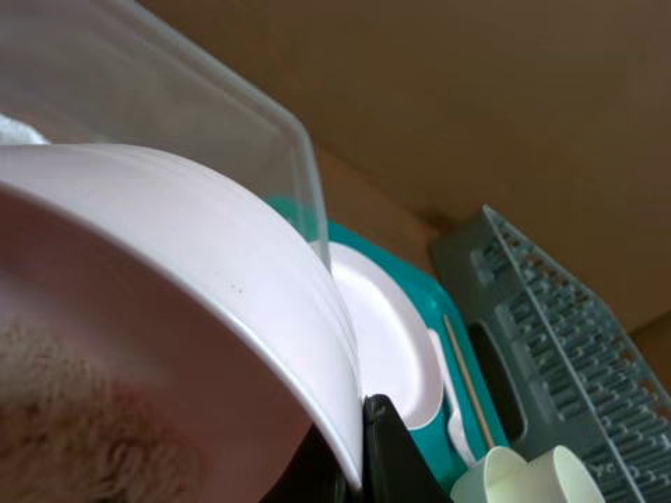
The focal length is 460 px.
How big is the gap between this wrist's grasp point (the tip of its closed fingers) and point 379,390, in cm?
29.4

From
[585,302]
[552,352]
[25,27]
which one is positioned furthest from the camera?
[585,302]

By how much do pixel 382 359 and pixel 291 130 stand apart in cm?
21.2

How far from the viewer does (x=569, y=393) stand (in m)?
0.463

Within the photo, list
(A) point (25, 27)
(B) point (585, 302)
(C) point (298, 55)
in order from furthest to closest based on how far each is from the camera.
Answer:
(B) point (585, 302) → (C) point (298, 55) → (A) point (25, 27)

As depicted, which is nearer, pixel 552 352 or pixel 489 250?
pixel 552 352

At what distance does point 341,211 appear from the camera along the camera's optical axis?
1.833 ft

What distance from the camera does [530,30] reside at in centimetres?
56.0

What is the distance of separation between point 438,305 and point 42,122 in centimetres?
44.3

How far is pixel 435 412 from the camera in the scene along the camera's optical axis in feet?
1.239

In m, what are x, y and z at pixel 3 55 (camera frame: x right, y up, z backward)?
(-0.234, 0.139, -0.331)

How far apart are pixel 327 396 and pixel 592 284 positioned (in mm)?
1033

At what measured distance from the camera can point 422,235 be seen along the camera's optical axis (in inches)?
27.67

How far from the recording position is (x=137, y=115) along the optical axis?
1.172 ft

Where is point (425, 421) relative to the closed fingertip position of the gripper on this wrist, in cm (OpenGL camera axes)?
(7.0, -10.4, -27.0)

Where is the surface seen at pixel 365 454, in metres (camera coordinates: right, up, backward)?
(0.005, -0.033, -0.073)

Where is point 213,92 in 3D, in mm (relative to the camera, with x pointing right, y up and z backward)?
(-92, 120, -347)

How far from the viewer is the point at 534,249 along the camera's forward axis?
29.27 inches

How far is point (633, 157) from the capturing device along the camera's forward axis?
0.717m

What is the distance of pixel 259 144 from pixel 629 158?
25.60 inches

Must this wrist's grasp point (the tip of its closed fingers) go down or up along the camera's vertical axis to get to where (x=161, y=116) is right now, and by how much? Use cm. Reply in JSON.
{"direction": "up", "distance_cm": 13.9}

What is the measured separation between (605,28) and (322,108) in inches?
15.11

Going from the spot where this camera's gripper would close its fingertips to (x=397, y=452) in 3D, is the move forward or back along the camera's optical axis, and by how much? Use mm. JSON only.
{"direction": "back", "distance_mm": 29}

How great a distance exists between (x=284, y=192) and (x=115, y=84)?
14.8 centimetres

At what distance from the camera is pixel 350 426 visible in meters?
0.069

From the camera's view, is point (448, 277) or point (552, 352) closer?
point (552, 352)

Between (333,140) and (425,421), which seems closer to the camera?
(425,421)
